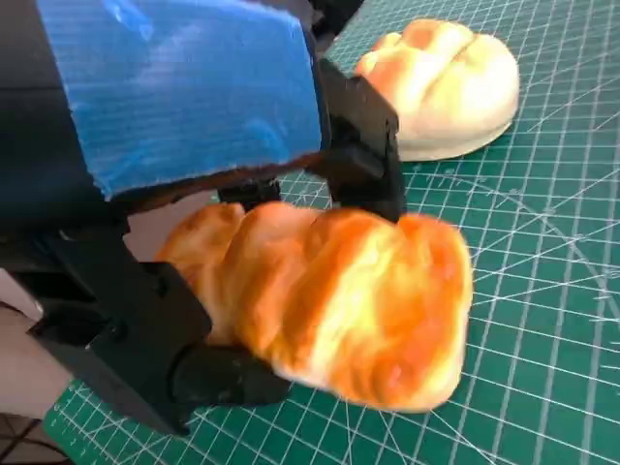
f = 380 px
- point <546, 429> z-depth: 0.100 m.
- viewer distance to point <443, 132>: 0.162 m.
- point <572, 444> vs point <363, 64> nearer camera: Point <572, 444>.
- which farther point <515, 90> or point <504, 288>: Point <515, 90>.
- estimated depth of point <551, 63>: 0.195 m.
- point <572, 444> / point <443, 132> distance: 0.118 m.
